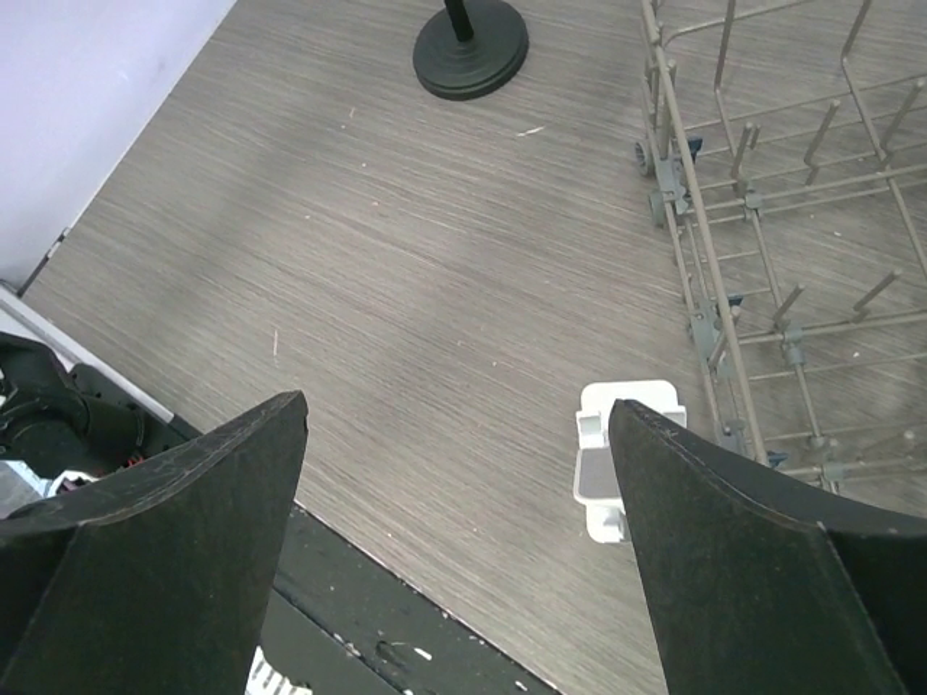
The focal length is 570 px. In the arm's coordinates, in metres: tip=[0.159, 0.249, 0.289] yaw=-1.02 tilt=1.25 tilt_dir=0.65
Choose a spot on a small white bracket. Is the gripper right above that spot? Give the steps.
Small white bracket: pixel (597, 491)
Going straight down, the gripper lands at: (573, 507)
Error right in the picture: about 0.025 m
Error up in the picture: about -0.003 m
Picture right, in the arm's axes = (cos(yaw), sin(yaw)) = (cos(-1.02), sin(-1.02)) = (0.523, -0.852)
Picture up, in the arm's axes = (-sin(yaw), cos(yaw)) = (0.852, 0.523)
Move = error right * picture right + error up * picture up = 0.025 * (0.523, -0.852) + (-0.003) * (0.852, 0.523) = (0.011, -0.023) m
Target = tip + move = (0.159, 0.249) + (0.011, -0.023) = (0.170, 0.226) m
Length of the move = sqrt(0.011^2 + (-0.023)^2) = 0.025 m
Lined up (within 0.02 m)? 0.025 >= 0.02, so no
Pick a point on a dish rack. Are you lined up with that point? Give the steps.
Dish rack: pixel (784, 151)
Going straight down, the gripper lands at: (573, 507)
Error right in the picture: about 0.180 m
Error up in the picture: about 0.260 m
Picture right, in the arm's axes = (cos(yaw), sin(yaw)) = (cos(-1.02), sin(-1.02)) = (0.523, -0.852)
Picture up, in the arm's axes = (-sin(yaw), cos(yaw)) = (0.852, 0.523)
Move = error right * picture right + error up * picture up = 0.180 * (0.523, -0.852) + 0.260 * (0.852, 0.523) = (0.316, -0.017) m
Target = tip + move = (0.159, 0.249) + (0.316, -0.017) = (0.475, 0.232) m
Length of the move = sqrt(0.316^2 + (-0.017)^2) = 0.316 m
Lined up (within 0.02 m)? 0.316 >= 0.02, so no
